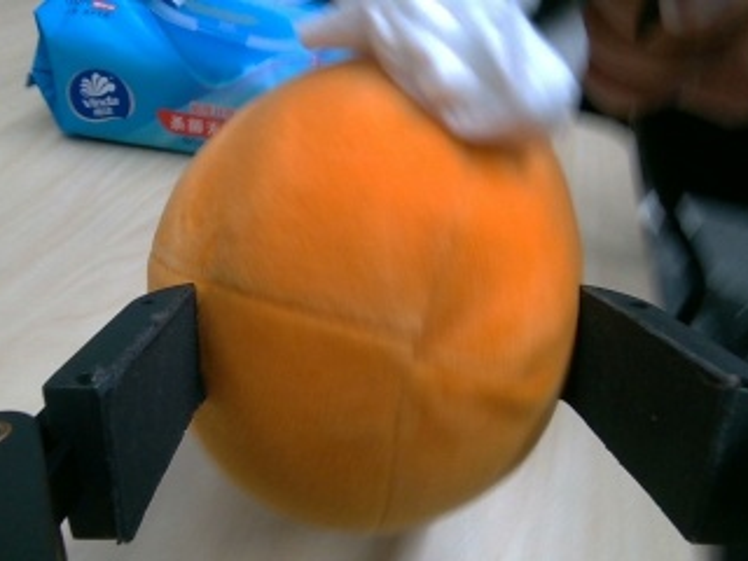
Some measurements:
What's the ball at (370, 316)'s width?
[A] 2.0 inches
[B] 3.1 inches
[B] 3.1 inches
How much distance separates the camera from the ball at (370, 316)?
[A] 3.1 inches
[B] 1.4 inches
[A] 3.1 inches
